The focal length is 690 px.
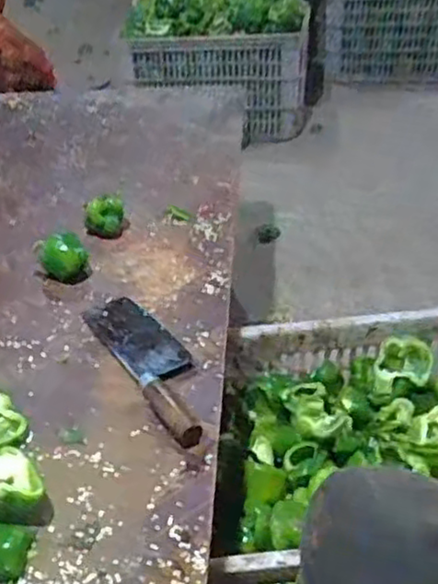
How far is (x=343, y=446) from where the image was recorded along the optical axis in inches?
32.01

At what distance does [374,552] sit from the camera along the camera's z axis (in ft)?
1.464

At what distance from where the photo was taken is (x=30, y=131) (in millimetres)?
1089

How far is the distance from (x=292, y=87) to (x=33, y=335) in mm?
1393

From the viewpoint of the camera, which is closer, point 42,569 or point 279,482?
point 42,569

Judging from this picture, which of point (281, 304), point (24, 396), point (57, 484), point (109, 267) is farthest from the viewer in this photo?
point (281, 304)

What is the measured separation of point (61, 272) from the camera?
82.4cm

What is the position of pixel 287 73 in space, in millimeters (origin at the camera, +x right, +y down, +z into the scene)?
(174, -567, 1921)

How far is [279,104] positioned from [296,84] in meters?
0.081

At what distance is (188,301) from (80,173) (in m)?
0.352

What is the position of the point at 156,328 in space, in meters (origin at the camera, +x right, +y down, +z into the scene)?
(-0.068, 0.041, 0.756)

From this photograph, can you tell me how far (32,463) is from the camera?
1.955 ft

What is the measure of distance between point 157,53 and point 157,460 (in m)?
1.520

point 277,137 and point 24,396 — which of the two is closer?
point 24,396

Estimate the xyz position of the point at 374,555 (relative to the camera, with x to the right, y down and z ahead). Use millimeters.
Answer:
(101, 172, 446)

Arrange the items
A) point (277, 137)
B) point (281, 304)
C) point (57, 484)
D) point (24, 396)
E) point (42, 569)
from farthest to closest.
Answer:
point (277, 137) > point (281, 304) > point (24, 396) > point (57, 484) > point (42, 569)

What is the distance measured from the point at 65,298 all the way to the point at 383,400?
416 mm

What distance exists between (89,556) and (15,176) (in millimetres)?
646

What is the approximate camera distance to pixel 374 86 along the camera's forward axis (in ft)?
7.600

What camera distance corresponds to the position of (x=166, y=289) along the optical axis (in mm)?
821

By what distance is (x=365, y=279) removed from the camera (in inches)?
55.98

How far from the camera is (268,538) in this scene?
711mm

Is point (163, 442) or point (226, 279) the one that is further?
point (226, 279)
